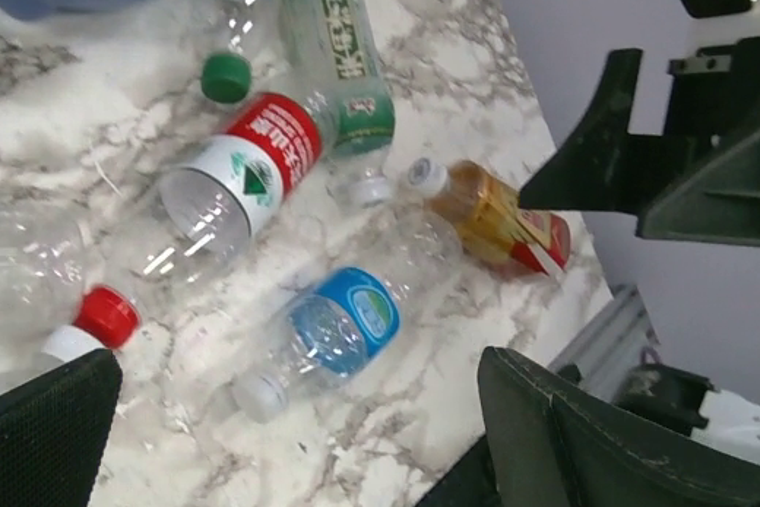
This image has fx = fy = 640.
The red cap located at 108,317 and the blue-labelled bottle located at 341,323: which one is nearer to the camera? red cap
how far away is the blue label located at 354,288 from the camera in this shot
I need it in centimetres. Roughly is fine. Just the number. 42
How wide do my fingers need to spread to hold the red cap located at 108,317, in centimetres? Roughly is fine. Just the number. 3
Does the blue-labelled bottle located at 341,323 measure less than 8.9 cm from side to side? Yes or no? yes
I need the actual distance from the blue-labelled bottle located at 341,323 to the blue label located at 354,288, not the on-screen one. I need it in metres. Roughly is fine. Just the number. 0.03
